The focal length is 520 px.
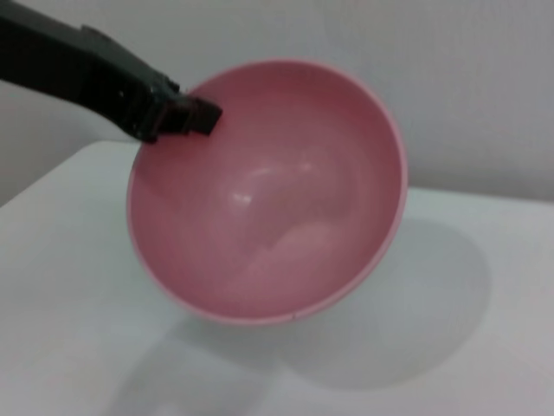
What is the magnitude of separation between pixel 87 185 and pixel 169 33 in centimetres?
22.5

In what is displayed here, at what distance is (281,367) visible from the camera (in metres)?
0.40

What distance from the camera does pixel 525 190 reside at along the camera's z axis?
1.724 ft

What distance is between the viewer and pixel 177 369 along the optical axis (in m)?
0.41

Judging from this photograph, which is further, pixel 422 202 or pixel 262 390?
pixel 422 202

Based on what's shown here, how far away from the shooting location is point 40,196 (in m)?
0.66

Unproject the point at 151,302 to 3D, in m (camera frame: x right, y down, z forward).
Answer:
(-0.117, 0.083, 0.469)

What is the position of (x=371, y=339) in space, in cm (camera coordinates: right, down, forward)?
(6.9, 10.0, 40.6)

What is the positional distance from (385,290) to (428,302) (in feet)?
0.12

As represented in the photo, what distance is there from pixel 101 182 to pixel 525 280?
0.49 meters

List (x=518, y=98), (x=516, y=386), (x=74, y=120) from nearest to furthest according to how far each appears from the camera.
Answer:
1. (x=516, y=386)
2. (x=518, y=98)
3. (x=74, y=120)

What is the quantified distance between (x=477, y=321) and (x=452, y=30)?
0.795 ft

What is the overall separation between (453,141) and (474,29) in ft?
0.37

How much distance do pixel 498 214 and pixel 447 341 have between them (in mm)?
152

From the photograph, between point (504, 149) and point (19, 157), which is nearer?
point (504, 149)

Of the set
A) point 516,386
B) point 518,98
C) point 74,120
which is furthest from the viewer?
point 74,120

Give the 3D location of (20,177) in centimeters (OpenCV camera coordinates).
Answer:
(-43.3, -5.3, 87.4)

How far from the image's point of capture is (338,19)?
18.85 inches

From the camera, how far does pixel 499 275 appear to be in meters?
0.43

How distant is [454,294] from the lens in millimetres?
423

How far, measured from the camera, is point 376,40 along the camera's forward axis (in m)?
0.48

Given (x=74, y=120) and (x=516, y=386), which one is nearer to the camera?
(x=516, y=386)

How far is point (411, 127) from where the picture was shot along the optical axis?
1.726 ft
